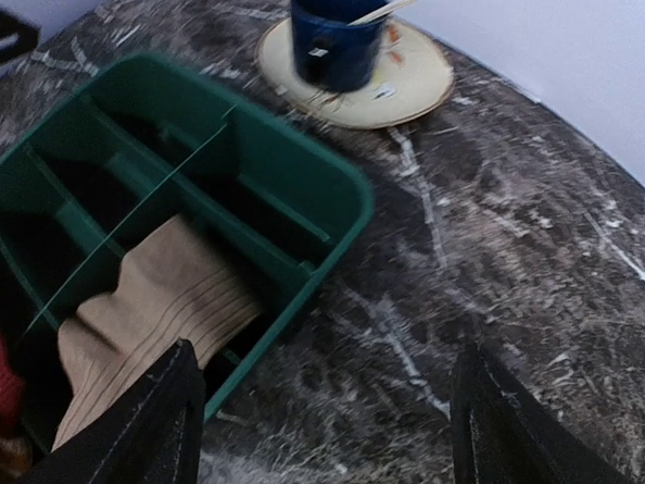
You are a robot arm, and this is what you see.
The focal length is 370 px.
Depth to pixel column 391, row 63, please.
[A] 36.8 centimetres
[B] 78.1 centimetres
[A] 36.8 centimetres
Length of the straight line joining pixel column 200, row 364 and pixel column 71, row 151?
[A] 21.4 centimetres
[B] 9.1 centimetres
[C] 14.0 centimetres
[A] 21.4 centimetres
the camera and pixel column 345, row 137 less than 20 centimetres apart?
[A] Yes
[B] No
[B] No
